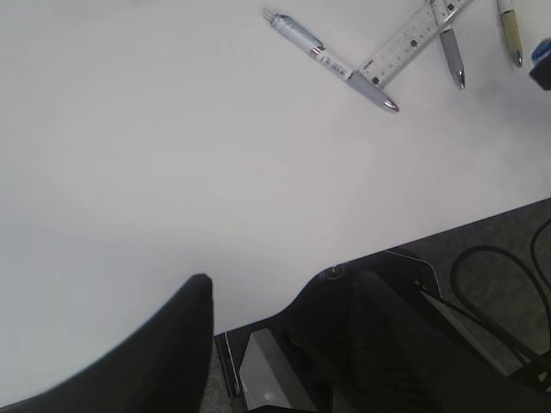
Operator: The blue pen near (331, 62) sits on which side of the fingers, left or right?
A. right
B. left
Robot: A. right
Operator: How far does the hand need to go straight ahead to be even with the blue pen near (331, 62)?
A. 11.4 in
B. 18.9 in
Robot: A. 11.4 in
